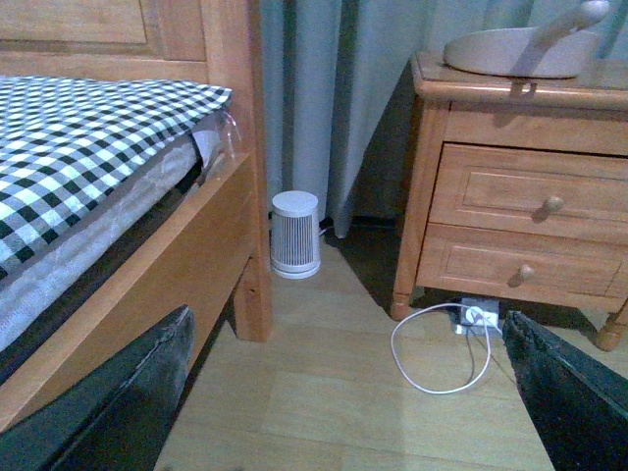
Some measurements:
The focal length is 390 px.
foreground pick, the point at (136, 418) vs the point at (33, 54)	the point at (136, 418)
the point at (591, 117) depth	57 centimetres
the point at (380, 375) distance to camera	75 centimetres
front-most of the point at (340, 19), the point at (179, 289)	the point at (179, 289)
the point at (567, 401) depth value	8 centimetres
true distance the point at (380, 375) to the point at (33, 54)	76 centimetres
